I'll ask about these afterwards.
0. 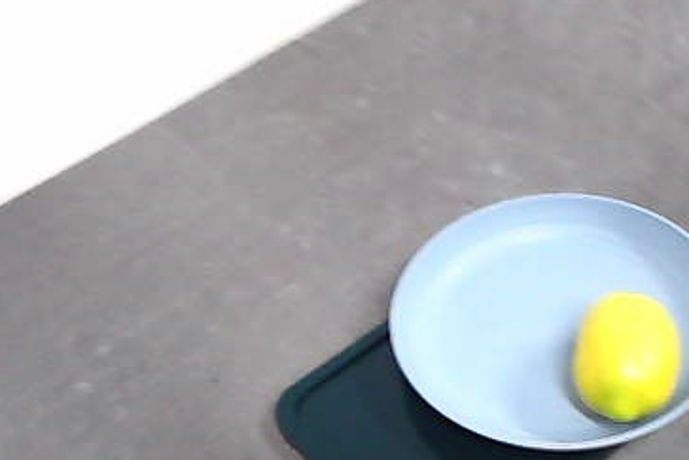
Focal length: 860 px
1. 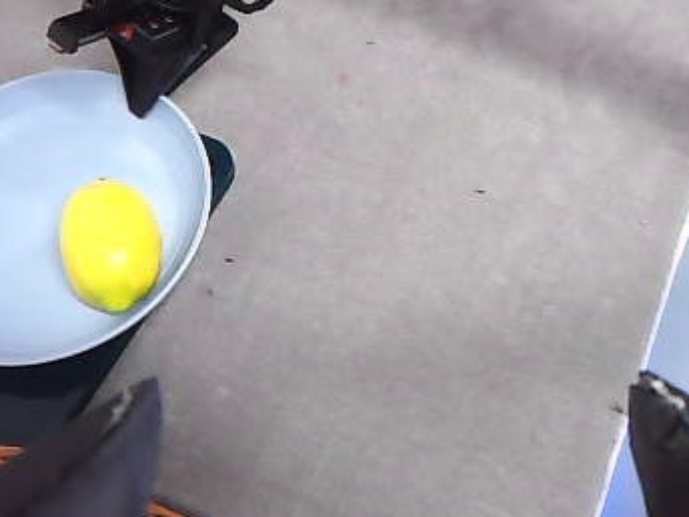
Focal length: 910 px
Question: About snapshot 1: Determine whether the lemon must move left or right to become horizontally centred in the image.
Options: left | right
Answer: right

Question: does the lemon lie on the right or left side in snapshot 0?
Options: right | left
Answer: right

